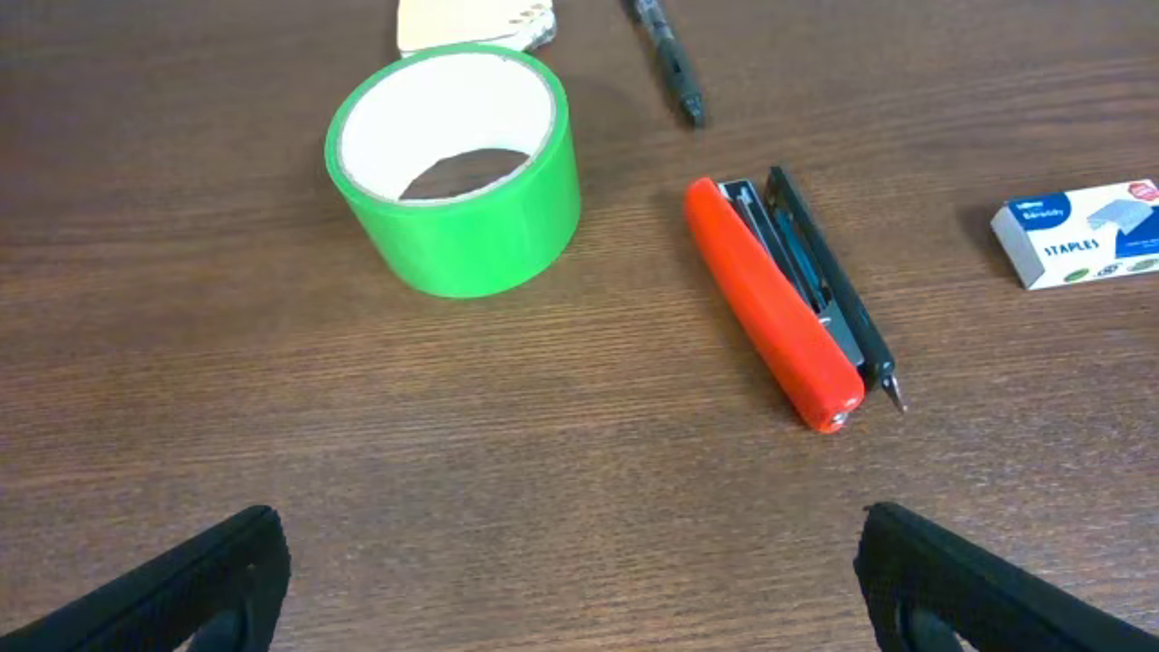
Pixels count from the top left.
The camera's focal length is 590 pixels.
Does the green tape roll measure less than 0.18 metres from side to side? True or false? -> true
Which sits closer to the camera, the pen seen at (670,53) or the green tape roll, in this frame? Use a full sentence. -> For the pen seen at (670,53) versus the green tape roll, closer to the camera is the green tape roll.
